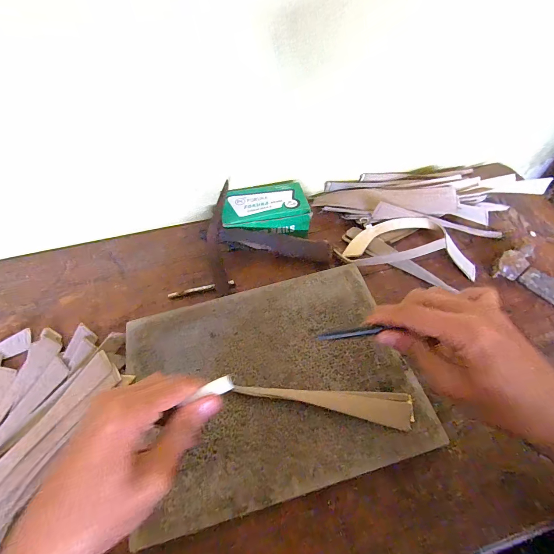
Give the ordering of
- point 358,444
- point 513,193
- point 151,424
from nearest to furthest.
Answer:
point 151,424 < point 358,444 < point 513,193

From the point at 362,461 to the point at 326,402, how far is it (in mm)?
58

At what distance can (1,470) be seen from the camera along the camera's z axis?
0.265m

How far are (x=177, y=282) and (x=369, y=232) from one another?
279 mm

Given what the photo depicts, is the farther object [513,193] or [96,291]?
[513,193]

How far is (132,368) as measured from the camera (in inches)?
12.74

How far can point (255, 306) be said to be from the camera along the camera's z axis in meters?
0.367

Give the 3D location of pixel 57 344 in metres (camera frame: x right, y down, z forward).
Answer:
(-0.255, 0.078, 0.352)

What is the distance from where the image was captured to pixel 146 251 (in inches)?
17.32

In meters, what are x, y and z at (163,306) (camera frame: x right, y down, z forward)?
(-0.143, 0.037, 0.383)

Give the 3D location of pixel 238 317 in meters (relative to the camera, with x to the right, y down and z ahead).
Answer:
(-0.046, 0.048, 0.361)

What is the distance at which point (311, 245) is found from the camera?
41.5cm

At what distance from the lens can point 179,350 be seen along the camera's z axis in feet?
1.098

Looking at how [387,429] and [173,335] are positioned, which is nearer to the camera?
[387,429]

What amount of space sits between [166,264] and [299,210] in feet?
0.653

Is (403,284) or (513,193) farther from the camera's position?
(513,193)

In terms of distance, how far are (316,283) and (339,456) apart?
19.0 centimetres

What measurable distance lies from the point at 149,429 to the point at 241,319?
18.0 centimetres

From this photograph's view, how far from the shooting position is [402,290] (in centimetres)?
40.8

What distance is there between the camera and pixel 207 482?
0.269 meters

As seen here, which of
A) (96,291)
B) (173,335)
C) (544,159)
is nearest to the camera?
(173,335)

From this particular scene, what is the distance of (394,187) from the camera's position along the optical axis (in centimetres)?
48.9

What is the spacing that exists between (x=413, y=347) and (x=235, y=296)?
21.4cm
